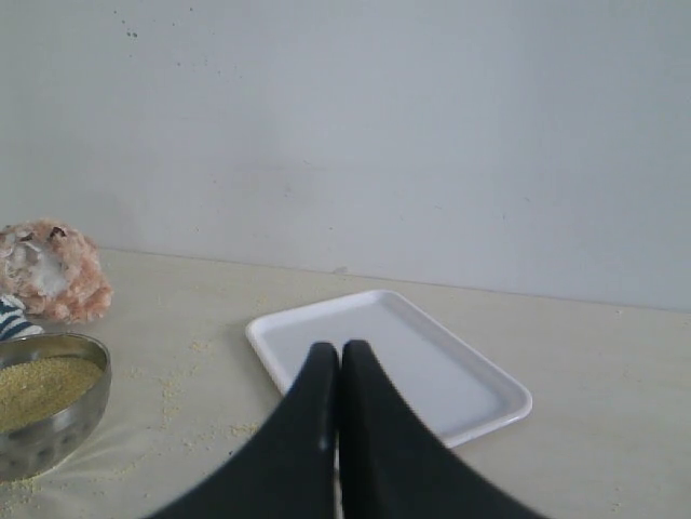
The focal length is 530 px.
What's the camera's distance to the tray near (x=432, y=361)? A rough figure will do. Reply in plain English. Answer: The depth is 53 cm.
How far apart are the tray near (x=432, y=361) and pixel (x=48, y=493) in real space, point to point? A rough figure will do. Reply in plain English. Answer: Roughly 34 cm.
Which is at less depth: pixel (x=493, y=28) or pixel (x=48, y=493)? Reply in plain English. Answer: Pixel (x=48, y=493) sits closer.
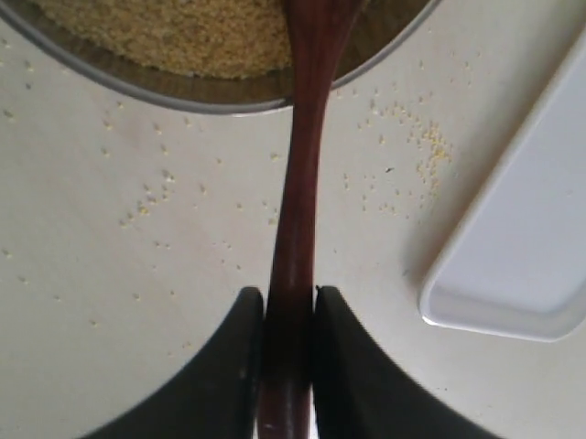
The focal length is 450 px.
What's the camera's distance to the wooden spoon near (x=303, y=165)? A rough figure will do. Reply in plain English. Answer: The depth is 11 cm.
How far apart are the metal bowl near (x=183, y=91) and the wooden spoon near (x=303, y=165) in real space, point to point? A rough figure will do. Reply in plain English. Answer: Roughly 4 cm.
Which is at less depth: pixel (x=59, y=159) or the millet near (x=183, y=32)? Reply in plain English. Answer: The millet near (x=183, y=32) sits closer.
